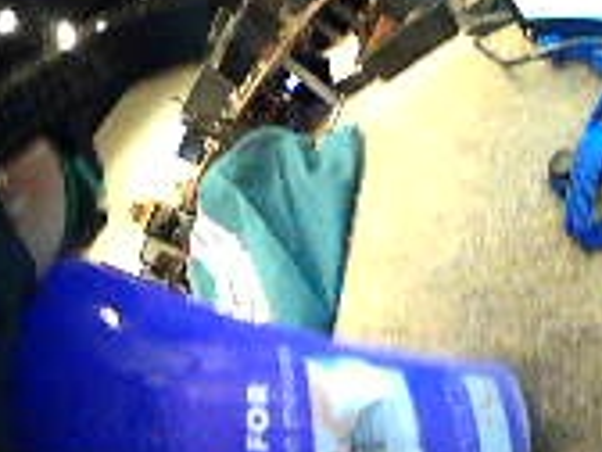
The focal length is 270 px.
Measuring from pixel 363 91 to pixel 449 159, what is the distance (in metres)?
1.993

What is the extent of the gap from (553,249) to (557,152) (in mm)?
40

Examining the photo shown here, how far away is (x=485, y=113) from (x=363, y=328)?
0.494 feet

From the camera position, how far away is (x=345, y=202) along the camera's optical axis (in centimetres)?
20.3

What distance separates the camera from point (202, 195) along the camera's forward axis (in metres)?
0.257

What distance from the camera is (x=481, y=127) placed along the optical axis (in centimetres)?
12.9

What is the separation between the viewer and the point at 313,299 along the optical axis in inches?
6.94

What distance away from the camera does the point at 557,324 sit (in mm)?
59

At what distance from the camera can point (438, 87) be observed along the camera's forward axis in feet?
0.603

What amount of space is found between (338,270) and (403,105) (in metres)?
0.153

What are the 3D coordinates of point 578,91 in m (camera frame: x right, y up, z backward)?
(0.125, 0.072, -0.076)

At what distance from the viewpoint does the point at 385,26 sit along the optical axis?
1.265m

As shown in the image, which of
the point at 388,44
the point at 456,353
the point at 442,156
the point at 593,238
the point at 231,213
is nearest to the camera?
the point at 593,238

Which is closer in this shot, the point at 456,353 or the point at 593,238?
the point at 593,238

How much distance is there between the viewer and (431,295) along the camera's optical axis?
116 mm

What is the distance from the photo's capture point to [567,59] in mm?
83

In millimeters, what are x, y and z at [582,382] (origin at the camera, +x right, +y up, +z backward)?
(81, -48, -43)

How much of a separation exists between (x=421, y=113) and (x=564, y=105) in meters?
0.114

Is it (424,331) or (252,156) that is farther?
(252,156)

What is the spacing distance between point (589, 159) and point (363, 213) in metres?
0.148

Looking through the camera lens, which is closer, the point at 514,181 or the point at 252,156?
the point at 514,181

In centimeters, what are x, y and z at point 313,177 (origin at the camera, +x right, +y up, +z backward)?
(0.9, 4.1, -23.0)

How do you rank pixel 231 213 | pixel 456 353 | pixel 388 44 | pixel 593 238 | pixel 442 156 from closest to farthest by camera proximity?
pixel 593 238 → pixel 456 353 → pixel 442 156 → pixel 231 213 → pixel 388 44
